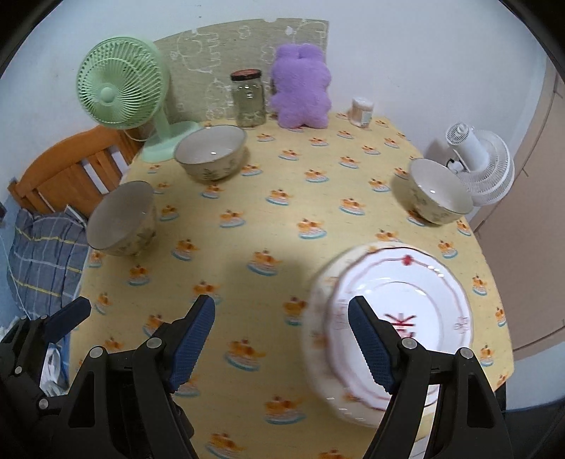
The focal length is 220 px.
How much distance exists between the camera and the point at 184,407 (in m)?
0.174

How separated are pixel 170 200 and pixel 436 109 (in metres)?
0.821

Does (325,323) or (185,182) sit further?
(185,182)

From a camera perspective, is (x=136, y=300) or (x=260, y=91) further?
(x=260, y=91)

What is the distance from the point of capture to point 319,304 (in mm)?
203

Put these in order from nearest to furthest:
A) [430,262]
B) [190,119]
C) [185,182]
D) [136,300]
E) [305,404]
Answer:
[305,404] → [430,262] → [136,300] → [185,182] → [190,119]

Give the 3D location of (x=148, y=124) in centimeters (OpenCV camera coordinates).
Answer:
(-39.7, -35.0, 49.2)

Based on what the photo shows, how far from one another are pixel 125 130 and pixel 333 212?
0.607 m

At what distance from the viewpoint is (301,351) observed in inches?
8.43

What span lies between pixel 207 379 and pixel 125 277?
19.4cm

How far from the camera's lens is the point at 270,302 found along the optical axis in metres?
0.246

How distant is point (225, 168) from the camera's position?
322 millimetres

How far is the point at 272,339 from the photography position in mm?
223

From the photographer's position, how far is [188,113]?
0.494 metres

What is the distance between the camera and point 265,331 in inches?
8.96

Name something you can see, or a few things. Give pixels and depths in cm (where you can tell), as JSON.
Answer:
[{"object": "white fan", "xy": [480, 169]}, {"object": "stacked white plates", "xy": [399, 314], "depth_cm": 20.6}]

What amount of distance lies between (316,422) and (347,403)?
5.5cm

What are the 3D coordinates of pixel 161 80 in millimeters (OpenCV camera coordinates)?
(-209, -281, 257)
